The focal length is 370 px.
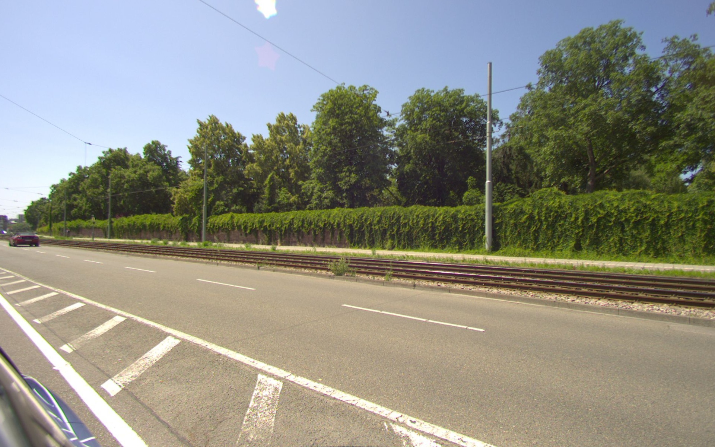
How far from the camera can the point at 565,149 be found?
70.0 ft

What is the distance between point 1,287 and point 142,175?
58.8 m

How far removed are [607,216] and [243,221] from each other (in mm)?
29408

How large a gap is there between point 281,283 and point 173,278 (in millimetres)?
3755

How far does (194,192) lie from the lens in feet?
139

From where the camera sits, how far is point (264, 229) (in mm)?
34318

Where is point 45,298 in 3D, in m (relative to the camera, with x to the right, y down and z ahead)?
(-6.89, 1.65, 8.35)

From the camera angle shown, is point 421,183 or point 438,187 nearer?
point 421,183

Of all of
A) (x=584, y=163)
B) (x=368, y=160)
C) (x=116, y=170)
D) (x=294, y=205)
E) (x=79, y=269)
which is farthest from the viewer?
(x=116, y=170)

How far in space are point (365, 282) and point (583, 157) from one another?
71.5ft

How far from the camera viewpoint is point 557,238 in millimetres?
18568

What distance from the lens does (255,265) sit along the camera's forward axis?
56.9 ft

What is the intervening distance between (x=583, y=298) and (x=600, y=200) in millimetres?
11256

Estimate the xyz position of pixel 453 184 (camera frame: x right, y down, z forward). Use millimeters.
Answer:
(8581, -3114, 31509)

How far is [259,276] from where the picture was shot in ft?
41.1

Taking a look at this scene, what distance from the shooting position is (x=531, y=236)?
63.4ft

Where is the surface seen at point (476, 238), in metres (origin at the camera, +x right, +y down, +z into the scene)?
(7.13, 0.91, 21.37)

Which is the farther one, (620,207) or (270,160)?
(270,160)

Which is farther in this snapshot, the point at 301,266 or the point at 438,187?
the point at 438,187

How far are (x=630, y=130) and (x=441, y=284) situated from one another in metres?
20.8

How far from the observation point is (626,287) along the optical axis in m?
10.4

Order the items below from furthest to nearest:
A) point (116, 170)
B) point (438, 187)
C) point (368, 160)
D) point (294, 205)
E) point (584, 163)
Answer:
1. point (116, 170)
2. point (294, 205)
3. point (368, 160)
4. point (438, 187)
5. point (584, 163)

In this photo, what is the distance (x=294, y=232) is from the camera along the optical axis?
104 feet
